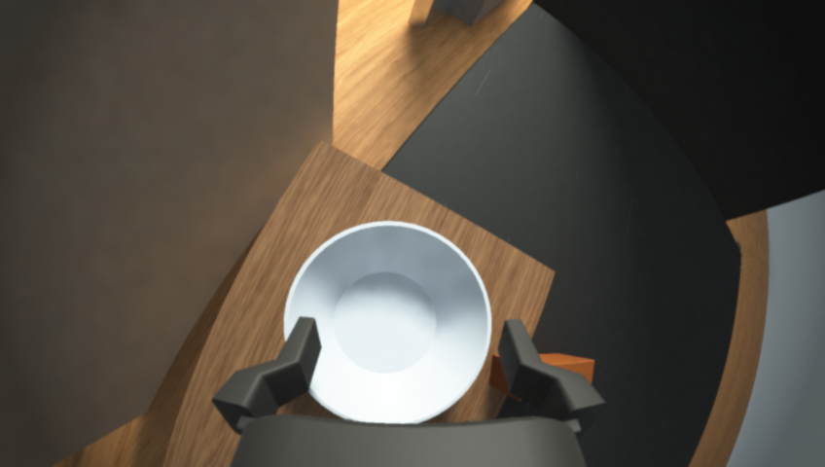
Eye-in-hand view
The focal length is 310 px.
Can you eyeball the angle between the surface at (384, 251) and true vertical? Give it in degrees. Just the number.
45
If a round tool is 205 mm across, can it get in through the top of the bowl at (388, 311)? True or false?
false
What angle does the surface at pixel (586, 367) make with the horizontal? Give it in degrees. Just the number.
1
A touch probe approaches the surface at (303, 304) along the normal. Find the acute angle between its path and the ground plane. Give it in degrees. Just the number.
42
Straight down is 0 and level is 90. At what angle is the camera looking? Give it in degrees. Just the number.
18
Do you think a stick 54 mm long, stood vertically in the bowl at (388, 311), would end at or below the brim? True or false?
false
